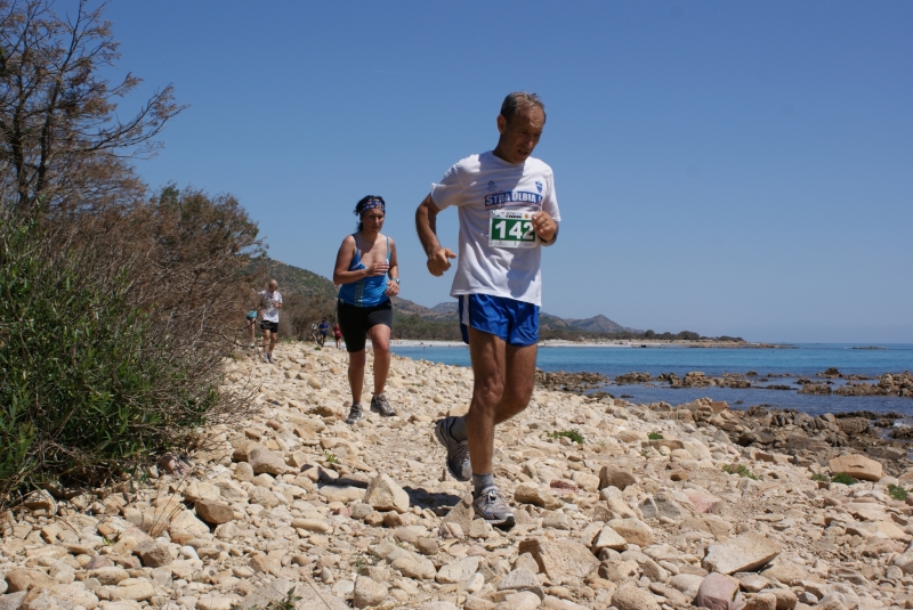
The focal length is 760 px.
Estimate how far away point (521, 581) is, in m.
3.045
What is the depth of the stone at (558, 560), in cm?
333.0
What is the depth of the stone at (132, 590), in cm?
275.4
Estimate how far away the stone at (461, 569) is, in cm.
321.7
